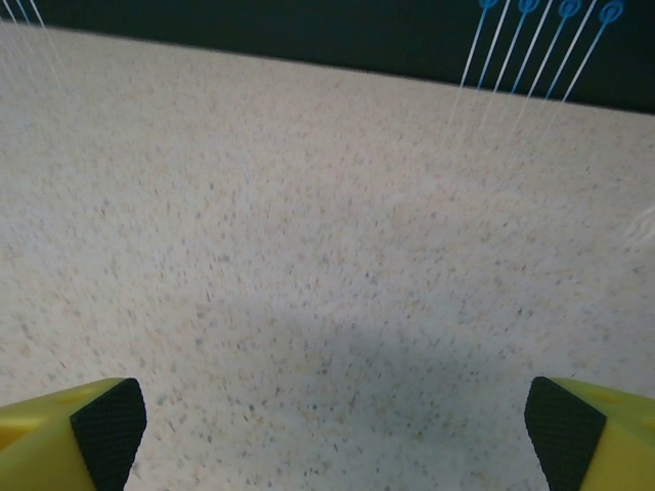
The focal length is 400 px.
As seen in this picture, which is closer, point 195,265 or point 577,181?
point 195,265

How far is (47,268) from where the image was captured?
25.9 centimetres

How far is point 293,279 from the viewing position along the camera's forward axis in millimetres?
262

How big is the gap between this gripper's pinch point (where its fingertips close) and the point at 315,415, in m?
0.127

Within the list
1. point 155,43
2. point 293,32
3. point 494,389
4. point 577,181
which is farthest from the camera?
point 155,43

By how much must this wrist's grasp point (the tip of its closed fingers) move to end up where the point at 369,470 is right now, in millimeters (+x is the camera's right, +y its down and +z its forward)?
(19, 73, 100)

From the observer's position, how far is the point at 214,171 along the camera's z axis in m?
0.327

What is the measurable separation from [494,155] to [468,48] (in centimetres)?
13.2

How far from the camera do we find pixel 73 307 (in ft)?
0.793

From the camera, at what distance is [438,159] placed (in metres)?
0.350

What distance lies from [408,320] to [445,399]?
50 mm

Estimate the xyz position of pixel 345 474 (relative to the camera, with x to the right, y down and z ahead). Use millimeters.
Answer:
(8, 108, 192)

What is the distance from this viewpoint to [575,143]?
14.81 inches

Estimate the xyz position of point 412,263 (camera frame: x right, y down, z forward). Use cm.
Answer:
(5.8, 0.9, 27.5)

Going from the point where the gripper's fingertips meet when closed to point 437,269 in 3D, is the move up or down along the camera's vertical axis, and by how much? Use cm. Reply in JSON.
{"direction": "up", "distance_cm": 2.1}

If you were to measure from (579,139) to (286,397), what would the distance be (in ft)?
1.188

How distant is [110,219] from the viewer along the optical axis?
288 millimetres

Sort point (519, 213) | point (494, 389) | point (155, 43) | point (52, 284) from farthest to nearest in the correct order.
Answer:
point (155, 43), point (519, 213), point (52, 284), point (494, 389)

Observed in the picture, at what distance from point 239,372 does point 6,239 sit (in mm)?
195

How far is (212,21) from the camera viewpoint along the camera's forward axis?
439 millimetres

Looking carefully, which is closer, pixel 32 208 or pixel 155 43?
pixel 32 208

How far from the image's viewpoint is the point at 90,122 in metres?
0.362

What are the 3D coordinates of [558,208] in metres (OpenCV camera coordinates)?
(0.183, -0.033, 0.318)

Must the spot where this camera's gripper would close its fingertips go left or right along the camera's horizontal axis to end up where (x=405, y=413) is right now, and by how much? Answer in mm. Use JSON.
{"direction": "right", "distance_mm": 39}

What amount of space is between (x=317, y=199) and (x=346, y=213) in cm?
2.6

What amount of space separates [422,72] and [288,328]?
0.335 metres

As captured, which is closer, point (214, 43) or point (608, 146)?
point (608, 146)
